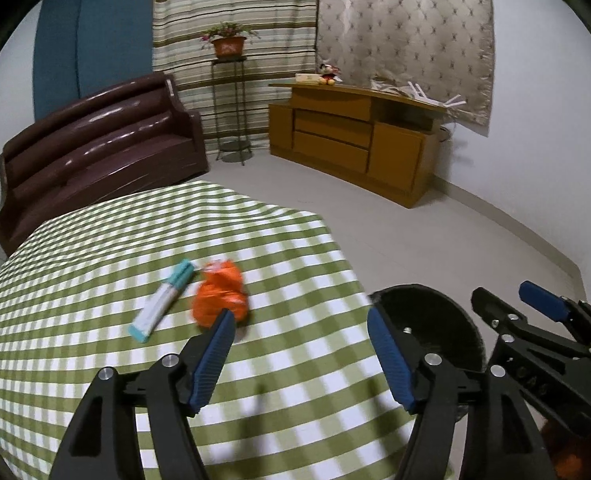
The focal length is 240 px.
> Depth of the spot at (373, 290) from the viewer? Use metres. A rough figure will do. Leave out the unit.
0.91
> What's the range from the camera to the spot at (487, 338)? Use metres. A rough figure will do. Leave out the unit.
0.67
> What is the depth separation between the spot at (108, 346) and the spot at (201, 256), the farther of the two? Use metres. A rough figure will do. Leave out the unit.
0.08
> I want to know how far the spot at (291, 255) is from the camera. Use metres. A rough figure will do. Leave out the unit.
0.23
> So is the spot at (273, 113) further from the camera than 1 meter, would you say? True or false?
True
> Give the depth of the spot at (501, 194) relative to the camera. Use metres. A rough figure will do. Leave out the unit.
1.25
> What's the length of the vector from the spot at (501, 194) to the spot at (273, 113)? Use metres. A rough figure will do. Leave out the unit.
1.87
